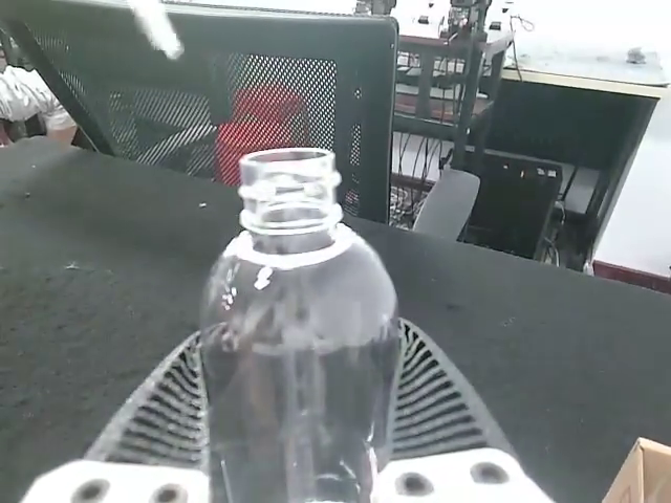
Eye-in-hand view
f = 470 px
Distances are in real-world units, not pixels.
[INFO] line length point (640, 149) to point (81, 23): 1778 millimetres
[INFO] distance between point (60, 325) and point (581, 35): 1753 millimetres
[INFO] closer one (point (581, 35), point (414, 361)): point (414, 361)
